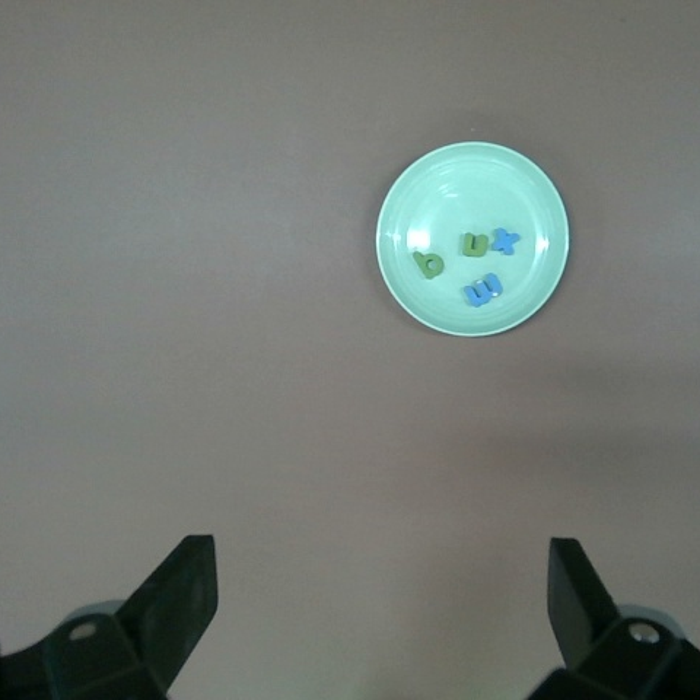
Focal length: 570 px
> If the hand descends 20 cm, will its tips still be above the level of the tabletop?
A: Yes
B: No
A: Yes
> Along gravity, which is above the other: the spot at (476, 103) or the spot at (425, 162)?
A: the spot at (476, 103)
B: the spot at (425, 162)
B: the spot at (425, 162)
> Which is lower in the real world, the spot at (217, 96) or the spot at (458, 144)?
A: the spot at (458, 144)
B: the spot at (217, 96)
B: the spot at (217, 96)
